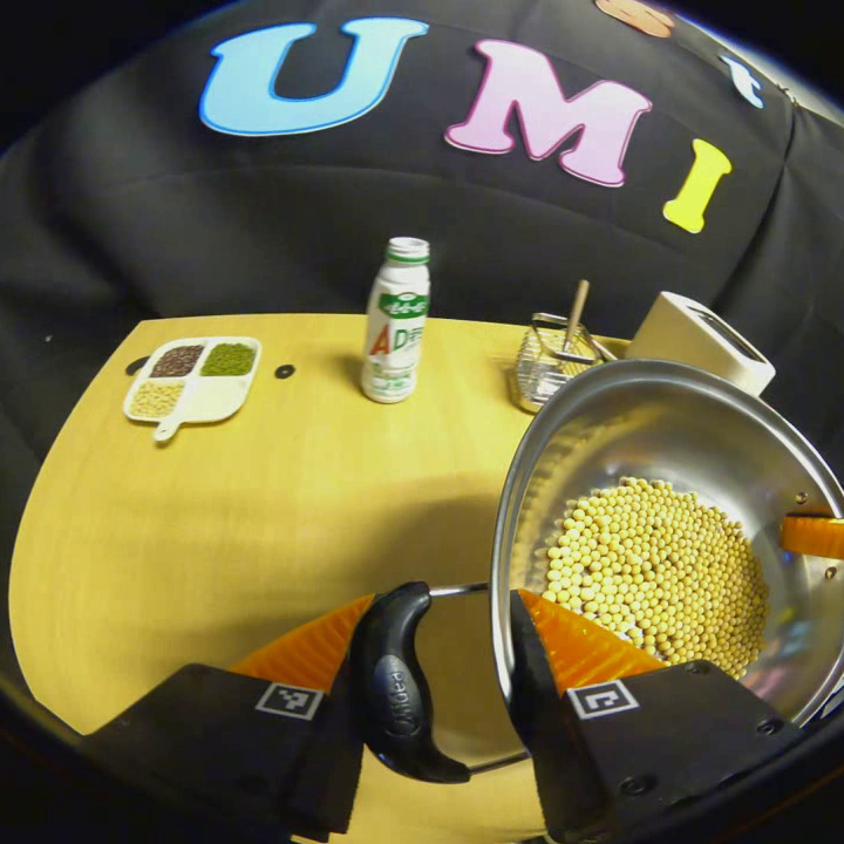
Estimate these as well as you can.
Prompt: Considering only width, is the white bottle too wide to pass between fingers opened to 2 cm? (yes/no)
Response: yes

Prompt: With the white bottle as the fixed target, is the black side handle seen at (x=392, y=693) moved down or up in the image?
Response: up

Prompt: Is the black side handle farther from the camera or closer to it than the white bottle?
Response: closer

